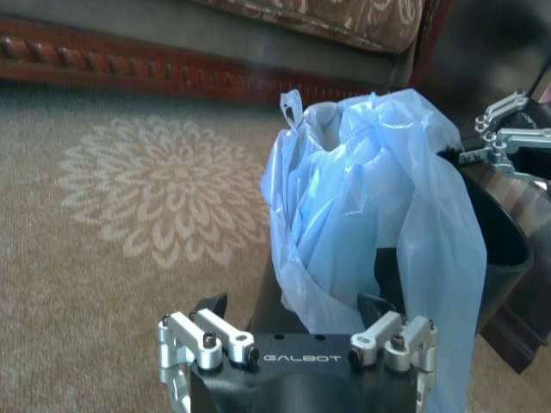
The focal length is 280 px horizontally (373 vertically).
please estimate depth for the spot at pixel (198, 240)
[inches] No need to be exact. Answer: About 20 inches from the camera.
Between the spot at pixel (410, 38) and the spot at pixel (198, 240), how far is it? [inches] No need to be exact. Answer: My estimate is 39 inches.
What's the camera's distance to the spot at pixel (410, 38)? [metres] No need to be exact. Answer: That's 1.05 metres.
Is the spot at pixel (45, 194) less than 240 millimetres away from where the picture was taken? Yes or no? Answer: no
